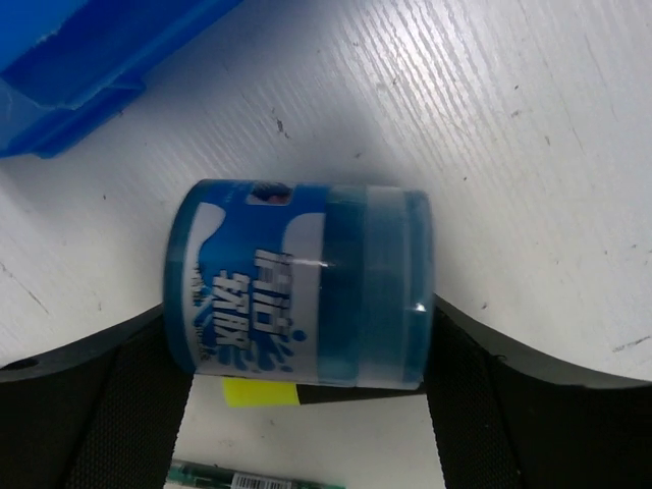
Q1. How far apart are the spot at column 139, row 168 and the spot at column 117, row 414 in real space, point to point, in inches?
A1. 3.9 inches

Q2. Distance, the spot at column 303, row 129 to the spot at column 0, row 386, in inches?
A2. 4.6 inches

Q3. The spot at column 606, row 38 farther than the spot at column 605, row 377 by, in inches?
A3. 2.3 inches

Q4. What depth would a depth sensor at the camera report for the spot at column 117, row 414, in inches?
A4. 3.5 inches

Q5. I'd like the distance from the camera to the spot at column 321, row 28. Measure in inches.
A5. 5.3 inches

